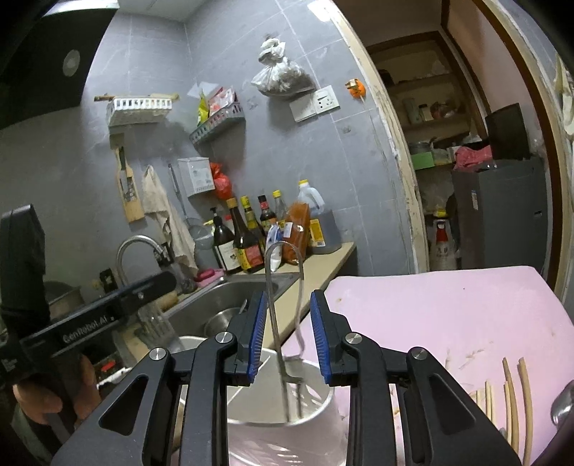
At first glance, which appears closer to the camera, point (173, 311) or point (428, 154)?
point (173, 311)

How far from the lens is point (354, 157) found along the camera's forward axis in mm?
659

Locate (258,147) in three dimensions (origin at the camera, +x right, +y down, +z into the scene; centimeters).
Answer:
(-10.5, -36.7, 83.0)

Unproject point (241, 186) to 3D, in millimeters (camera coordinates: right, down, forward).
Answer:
(-189, -233, 939)

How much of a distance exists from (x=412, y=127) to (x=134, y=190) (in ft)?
6.448

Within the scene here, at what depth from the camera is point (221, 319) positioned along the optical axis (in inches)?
27.93

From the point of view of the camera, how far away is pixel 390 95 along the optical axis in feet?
4.800

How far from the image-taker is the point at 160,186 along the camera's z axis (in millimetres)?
694

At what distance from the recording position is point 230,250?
793 mm

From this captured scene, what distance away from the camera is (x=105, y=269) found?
534mm

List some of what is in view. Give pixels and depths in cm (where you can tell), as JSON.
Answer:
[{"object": "looped wire utensil", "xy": [283, 323]}, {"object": "pink mat", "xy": [448, 315], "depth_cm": 24.6}]

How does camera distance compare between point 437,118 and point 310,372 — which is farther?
point 437,118

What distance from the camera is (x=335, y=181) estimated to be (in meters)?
0.720

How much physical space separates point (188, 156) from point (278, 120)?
416 mm

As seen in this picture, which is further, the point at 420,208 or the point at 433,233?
the point at 433,233

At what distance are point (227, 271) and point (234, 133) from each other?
0.588 metres

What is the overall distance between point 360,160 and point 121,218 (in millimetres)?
823

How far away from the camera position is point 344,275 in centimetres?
81.3
